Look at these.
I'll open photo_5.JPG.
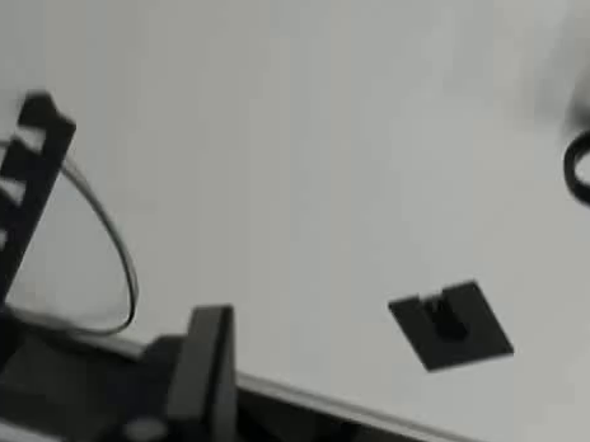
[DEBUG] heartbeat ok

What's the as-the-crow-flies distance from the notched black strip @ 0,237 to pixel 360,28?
40.3 cm
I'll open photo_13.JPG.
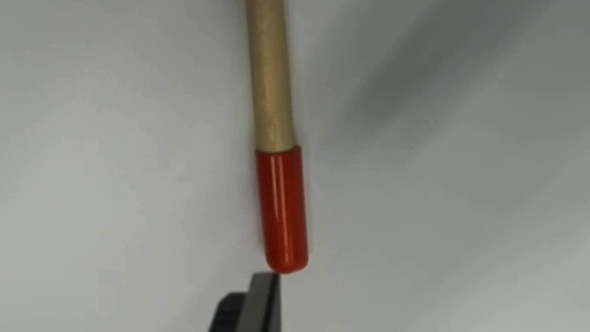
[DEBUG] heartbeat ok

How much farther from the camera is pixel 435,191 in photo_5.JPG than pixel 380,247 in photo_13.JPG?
42.9 cm
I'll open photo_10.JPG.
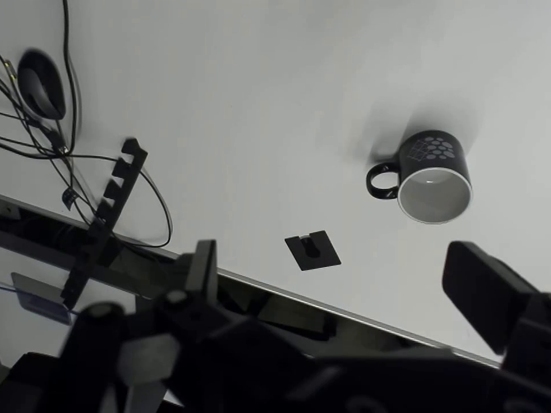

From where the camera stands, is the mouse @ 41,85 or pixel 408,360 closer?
pixel 408,360
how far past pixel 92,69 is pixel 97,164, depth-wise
11.5 cm
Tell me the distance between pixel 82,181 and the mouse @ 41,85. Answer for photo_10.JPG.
20.7 cm
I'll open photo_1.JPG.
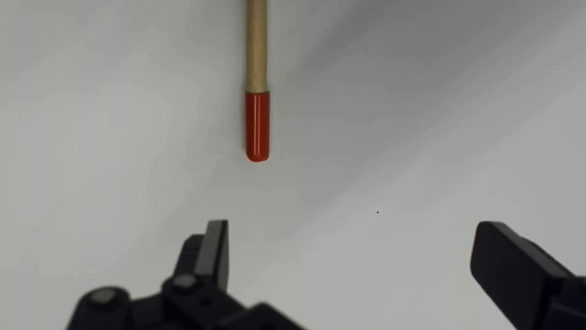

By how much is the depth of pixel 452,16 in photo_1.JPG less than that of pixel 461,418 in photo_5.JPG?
50.4 cm
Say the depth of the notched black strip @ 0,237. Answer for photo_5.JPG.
84.0 cm
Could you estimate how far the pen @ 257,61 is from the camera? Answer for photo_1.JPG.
29.7 cm
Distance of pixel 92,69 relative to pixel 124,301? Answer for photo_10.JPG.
57.4 cm
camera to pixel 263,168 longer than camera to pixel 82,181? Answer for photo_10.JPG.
no
